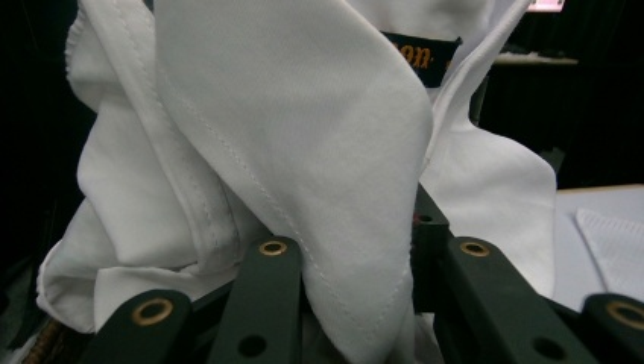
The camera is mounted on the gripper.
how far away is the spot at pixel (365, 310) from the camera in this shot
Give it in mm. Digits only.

76

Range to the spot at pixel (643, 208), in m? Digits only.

0.503

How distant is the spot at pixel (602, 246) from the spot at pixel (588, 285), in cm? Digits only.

8.9

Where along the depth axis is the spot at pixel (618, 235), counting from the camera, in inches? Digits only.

17.1

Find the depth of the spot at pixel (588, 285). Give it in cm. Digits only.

36.1

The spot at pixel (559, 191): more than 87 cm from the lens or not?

no

